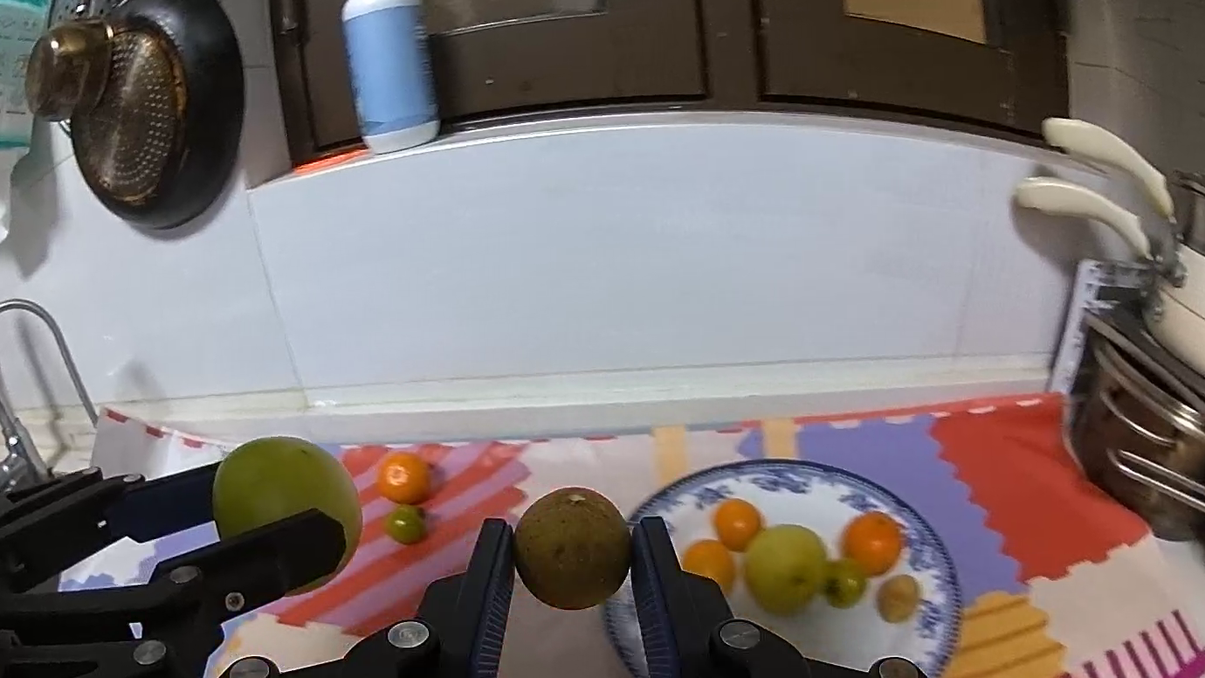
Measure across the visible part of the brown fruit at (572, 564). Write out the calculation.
True size ≈ 2.7 cm
Edge pixels: (572, 487), (572, 609)
Size in the image = 609 - 487 = 122 px
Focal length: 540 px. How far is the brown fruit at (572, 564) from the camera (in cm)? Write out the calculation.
Distance = focal length · true size / size in the image = 540 · 2.7 / 122 = 12.0 cm
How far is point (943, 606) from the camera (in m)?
0.238
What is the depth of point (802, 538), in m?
0.265
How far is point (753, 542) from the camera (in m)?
0.282
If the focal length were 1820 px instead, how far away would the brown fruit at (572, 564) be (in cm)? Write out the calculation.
Distance = focal length · true size / size in the image = 1820 · 2.7 / 122 = 40.3 cm
